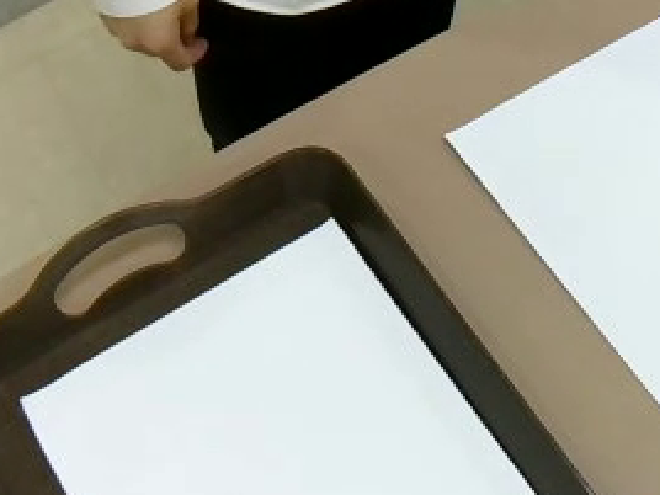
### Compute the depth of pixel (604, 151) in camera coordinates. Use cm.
54.7

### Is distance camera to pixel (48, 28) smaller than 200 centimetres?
Yes.

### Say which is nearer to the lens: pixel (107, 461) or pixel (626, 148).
pixel (107, 461)

